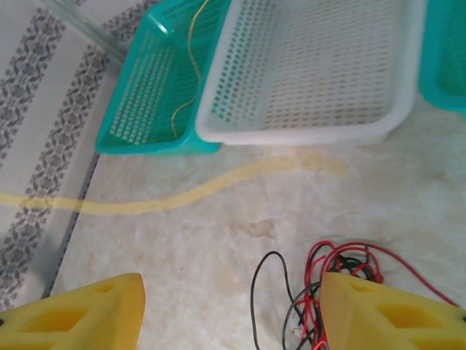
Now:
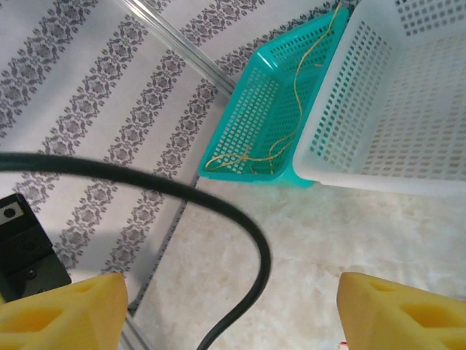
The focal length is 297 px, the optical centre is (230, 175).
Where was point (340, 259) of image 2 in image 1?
[250, 216]
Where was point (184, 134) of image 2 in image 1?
[75, 110]
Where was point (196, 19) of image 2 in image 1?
out of view
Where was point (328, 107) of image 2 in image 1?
[225, 68]
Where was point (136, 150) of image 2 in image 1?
[14, 131]
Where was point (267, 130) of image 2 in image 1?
[168, 98]
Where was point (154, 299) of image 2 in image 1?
hidden
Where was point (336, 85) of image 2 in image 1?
[232, 46]
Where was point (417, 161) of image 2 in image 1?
[309, 117]
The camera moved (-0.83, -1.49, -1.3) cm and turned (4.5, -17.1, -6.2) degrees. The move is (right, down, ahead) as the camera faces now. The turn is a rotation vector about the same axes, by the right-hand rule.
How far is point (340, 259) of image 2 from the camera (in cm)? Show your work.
In image 1: (250, 216)
Lens distortion: small
Corrected for the turn = (250, 216) rotated by (-4.5, 17.1, 6.2) degrees = (338, 251)
Disparity in y = 251 − 259 = -8 px, too small to triangulate
Estimated depth ≈ 41.5 cm
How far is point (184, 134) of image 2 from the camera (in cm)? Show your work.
In image 1: (75, 110)
Lens distortion: small
Corrected for the turn = (75, 110) rotated by (-4.5, 17.1, 6.2) degrees = (182, 129)
Disparity in y = 129 − 134 = -5 px, too small to triangulate
Estimated depth ≈ 89.3 cm
